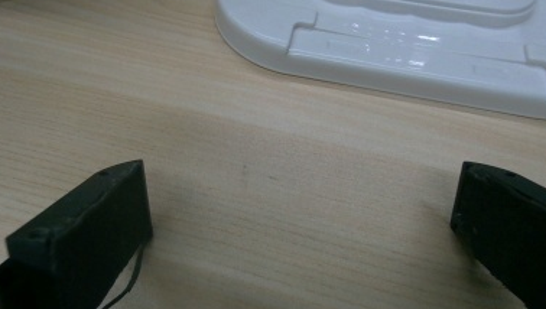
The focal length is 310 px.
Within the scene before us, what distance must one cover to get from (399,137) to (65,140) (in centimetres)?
11.8

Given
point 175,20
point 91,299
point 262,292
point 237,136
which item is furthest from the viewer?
point 175,20

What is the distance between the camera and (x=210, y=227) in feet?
0.32

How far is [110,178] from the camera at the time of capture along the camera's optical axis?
73mm

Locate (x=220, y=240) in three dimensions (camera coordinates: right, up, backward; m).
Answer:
(-0.016, -0.026, -0.095)

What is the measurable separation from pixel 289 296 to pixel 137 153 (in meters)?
0.07

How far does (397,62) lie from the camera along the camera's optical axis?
11.5cm

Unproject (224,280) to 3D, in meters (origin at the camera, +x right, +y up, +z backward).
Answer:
(-0.014, -0.036, -0.090)

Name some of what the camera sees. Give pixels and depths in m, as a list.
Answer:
- white lid (400, 42): 0.120 m

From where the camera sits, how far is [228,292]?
0.09 meters

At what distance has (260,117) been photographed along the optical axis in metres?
0.12

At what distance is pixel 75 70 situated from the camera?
12.4 centimetres

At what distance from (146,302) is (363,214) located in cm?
6.9

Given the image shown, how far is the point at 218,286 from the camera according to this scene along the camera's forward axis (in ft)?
0.29

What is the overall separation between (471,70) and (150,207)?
0.400 ft

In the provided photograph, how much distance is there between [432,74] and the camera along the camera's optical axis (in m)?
0.11

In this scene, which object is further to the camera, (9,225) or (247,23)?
(247,23)

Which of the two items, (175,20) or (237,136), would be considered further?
(175,20)
